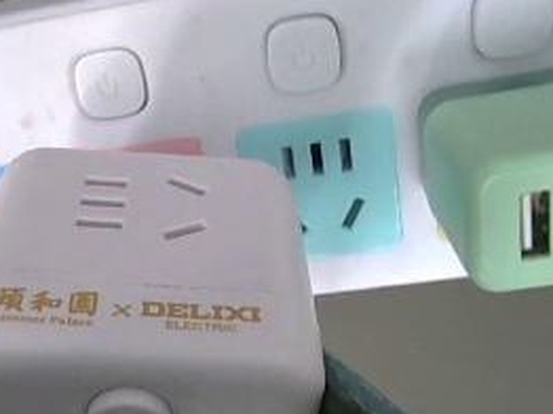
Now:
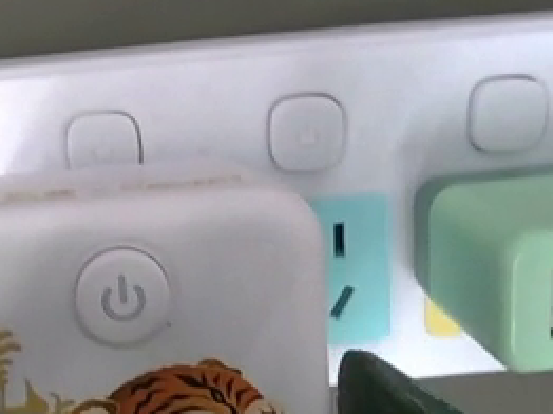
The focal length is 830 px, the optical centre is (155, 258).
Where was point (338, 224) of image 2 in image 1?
[344, 140]
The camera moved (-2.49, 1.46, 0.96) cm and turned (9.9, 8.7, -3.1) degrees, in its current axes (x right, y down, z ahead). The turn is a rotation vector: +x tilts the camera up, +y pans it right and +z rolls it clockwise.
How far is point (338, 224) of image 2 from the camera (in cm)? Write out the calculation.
Match in image 1: (344, 140)
Lens distortion: small
Corrected for the turn = (344, 140) rotated by (-9.9, -8.7, 3.1) degrees = (216, 292)
Parallax in x = 216 − 338 = -122 px
Pixels from centre = 216 − 155 = 61 px
Depth = (focal length × move right − pixels from centre × move ahead) ÷ parallax = (830 × (-2.49) − 61 × 0.96) ÷ (-122) = (-2066.7 − 58.56) ÷ (-122) = -2125.26 ÷ (-122) = 17.4 cm
